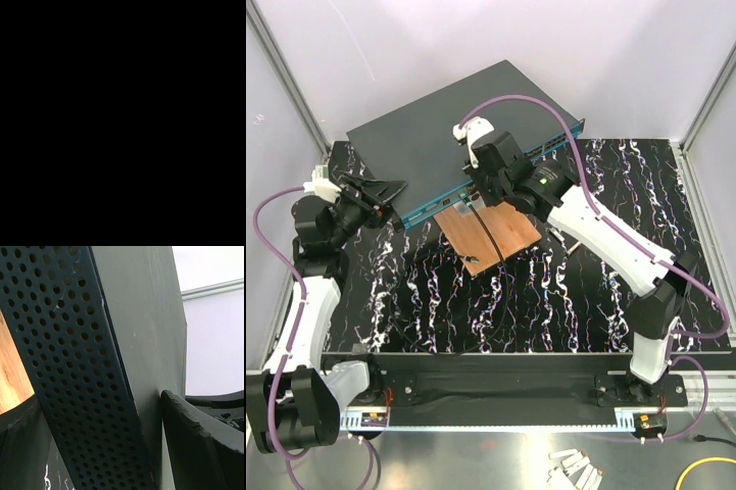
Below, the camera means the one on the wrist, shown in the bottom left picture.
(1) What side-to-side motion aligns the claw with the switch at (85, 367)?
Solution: 0.3 inches left.
